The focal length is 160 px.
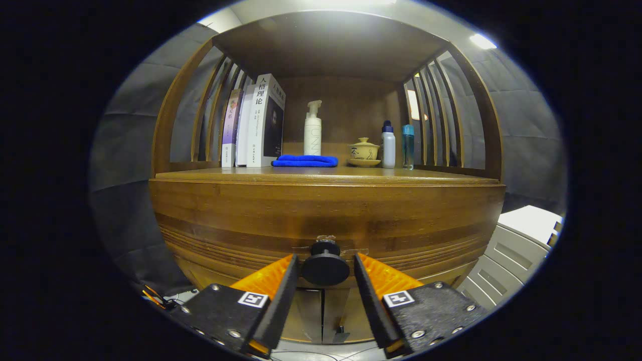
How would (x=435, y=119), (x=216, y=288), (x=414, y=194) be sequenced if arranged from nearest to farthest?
(x=216, y=288)
(x=414, y=194)
(x=435, y=119)

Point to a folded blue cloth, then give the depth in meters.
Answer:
(305, 161), 0.342 meters

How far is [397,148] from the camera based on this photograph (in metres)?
0.47

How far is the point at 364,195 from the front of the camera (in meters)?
0.14

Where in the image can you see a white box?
[516,250]

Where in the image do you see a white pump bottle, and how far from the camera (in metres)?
(312, 130), 0.374 metres

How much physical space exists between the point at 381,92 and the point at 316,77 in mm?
228

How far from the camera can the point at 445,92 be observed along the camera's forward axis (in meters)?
0.23

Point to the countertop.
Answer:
(326, 174)

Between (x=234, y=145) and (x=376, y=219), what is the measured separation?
1.171 ft

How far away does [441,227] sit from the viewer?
0.15m

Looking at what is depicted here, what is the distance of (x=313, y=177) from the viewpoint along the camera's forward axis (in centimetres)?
14.7

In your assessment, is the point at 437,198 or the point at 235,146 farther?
the point at 235,146

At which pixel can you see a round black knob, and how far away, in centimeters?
(325, 265), 11.2 centimeters

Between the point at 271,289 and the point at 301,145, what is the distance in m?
0.46

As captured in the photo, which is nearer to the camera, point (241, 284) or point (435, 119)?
point (241, 284)

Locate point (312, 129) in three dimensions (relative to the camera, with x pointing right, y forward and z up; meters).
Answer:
(-0.031, 0.373, 0.161)

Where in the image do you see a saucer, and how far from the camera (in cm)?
(364, 162), 37.3 cm

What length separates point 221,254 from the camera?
0.499ft

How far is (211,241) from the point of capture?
6.03 inches

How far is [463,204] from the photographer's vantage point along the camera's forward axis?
0.14 metres

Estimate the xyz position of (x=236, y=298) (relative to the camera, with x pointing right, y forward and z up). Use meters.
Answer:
(-0.045, 0.055, -0.065)

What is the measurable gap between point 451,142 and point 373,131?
25.6 centimetres
